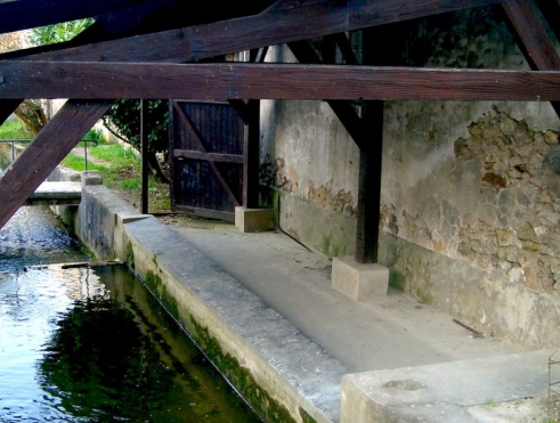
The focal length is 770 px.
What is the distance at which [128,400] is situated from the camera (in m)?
6.19

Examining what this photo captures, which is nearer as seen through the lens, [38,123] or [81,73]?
[81,73]

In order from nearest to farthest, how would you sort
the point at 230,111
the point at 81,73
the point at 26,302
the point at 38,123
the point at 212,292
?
the point at 81,73 < the point at 212,292 < the point at 26,302 < the point at 230,111 < the point at 38,123

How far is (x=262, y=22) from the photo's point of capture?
4.62 meters

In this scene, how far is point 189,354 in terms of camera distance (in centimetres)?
734

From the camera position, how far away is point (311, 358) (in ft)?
18.4

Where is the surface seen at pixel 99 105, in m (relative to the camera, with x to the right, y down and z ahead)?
(-0.99, -0.58, 4.15)

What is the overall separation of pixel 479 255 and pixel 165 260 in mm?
3664

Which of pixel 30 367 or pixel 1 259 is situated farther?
pixel 1 259

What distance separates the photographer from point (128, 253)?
10348 millimetres

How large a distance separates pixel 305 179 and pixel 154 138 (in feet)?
14.6

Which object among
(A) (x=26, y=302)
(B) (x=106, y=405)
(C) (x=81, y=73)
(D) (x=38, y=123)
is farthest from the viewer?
(D) (x=38, y=123)

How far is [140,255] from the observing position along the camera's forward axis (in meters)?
9.72

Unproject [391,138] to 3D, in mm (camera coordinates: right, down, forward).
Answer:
(1126, -737, 7756)

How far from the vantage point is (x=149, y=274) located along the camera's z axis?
924 centimetres

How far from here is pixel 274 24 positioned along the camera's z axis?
15.2ft

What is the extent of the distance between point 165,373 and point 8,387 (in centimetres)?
134

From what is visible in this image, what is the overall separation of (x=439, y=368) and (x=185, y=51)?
2.46 metres

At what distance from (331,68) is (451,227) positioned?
2.75 meters

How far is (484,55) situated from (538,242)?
1.64 meters

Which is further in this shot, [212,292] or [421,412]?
[212,292]

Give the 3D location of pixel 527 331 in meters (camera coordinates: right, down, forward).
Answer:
(1.89, 0.91, 5.93)

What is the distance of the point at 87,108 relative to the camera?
4.15m
